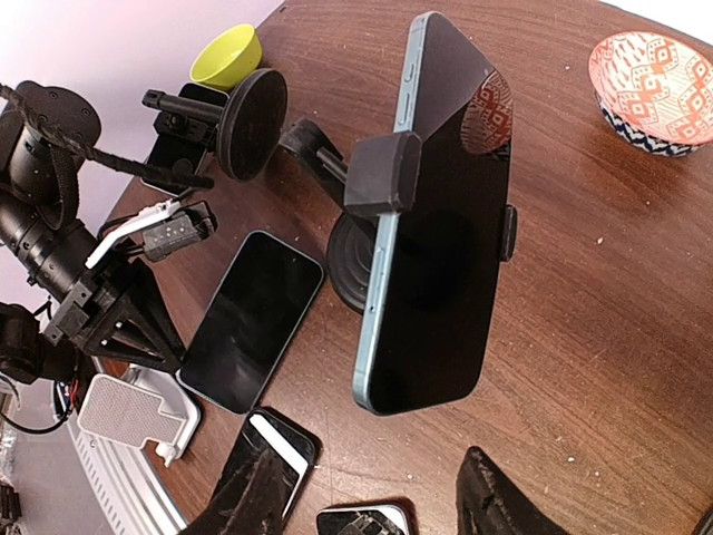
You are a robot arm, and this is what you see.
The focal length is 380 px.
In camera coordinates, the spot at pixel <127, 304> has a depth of 8.8 inches.
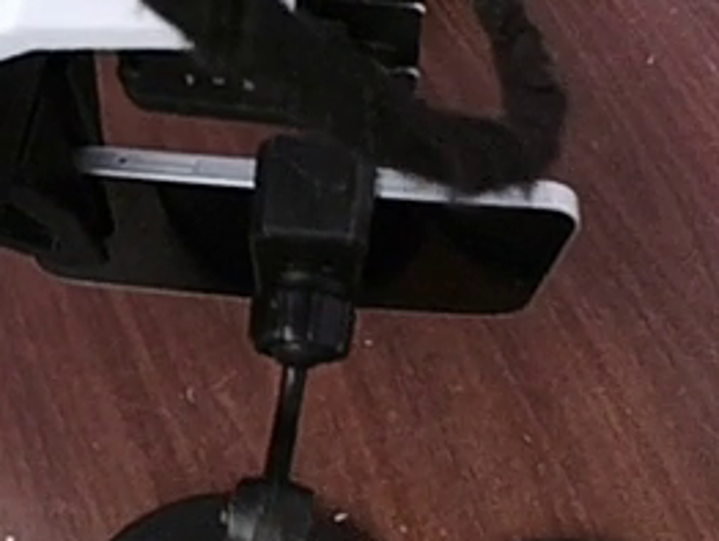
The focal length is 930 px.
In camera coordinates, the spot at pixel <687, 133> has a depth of 16.7 inches.
